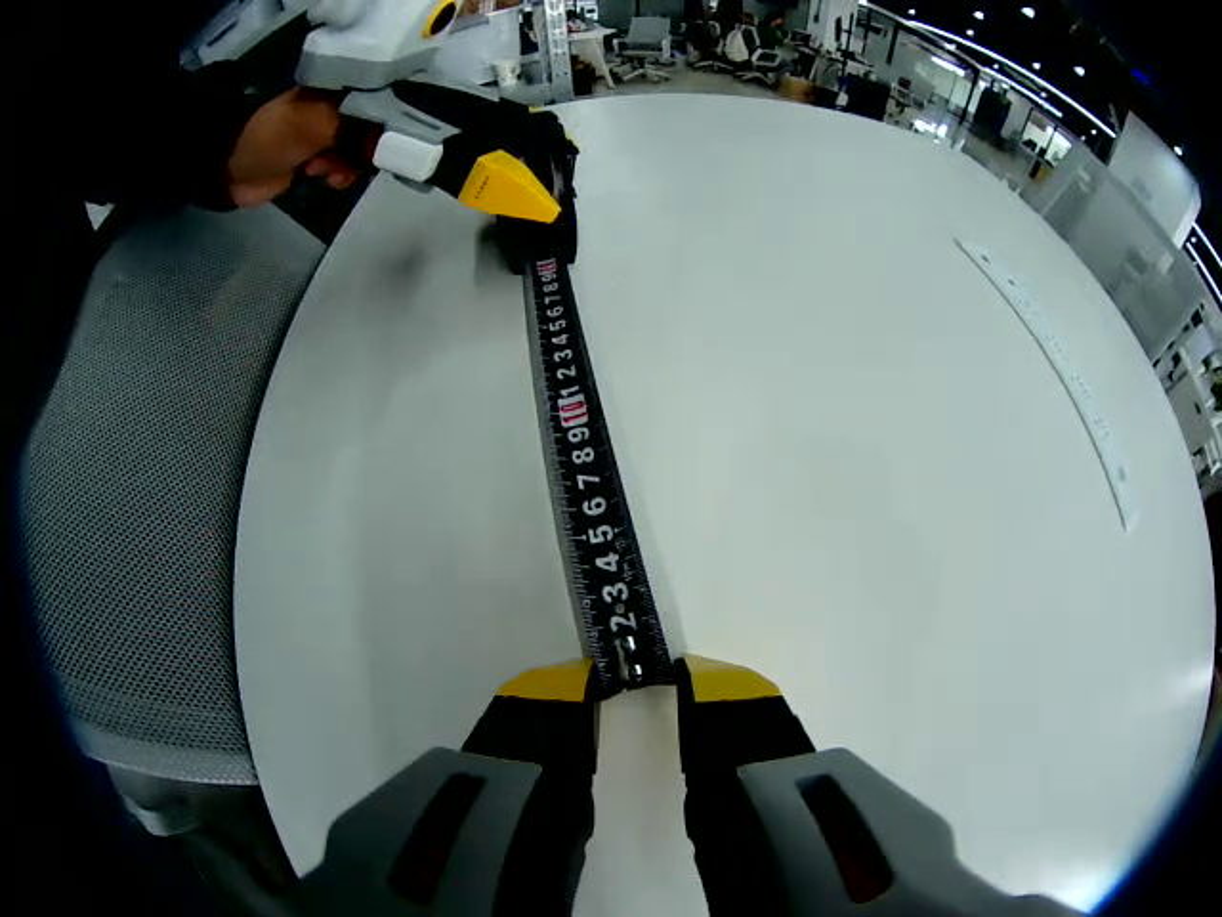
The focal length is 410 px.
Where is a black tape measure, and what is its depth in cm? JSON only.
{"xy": [604, 564], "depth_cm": 12.8}
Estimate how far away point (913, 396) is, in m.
0.166
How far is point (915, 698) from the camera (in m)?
0.110
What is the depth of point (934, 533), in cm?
13.7
